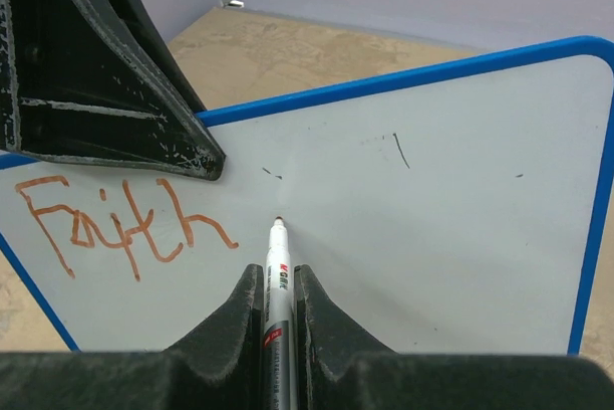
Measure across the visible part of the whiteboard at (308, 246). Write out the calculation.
True span: about 29.7 cm
Edge pixels: (38, 300), (610, 188)
Span in pixels = sqrt((610 - 38)^2 + (300 - 188)^2) = 583 px
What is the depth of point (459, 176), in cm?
19.3
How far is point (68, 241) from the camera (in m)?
0.228
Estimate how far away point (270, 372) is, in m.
0.106
